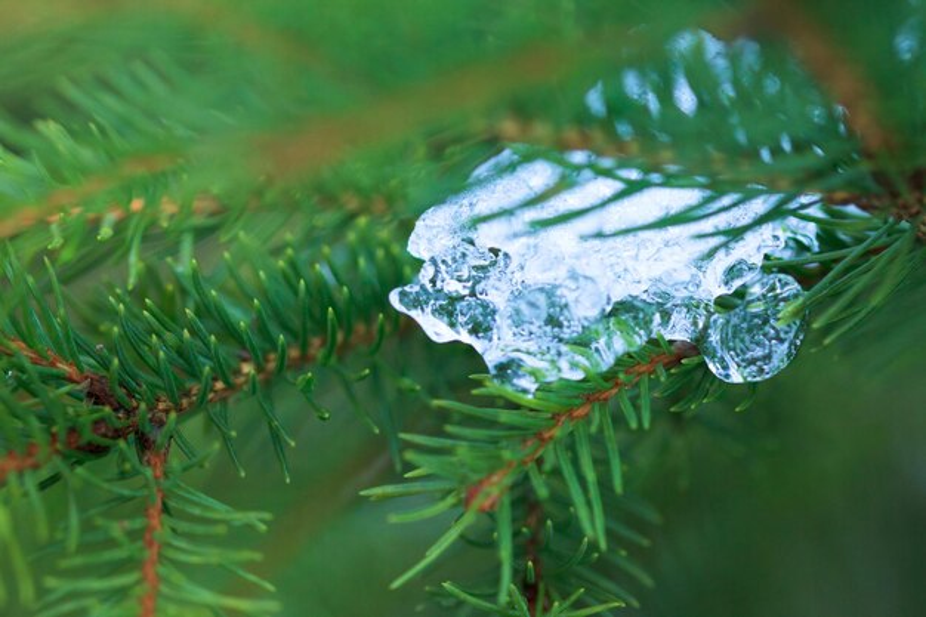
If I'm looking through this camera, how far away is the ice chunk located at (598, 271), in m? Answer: The depth is 0.290 metres.
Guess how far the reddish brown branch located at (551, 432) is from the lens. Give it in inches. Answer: 10.3 inches or so.
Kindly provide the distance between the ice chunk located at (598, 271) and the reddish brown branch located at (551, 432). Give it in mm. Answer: Close to 44 millimetres.
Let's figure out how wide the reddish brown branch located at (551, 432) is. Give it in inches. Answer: It's about 0.1 inches across.
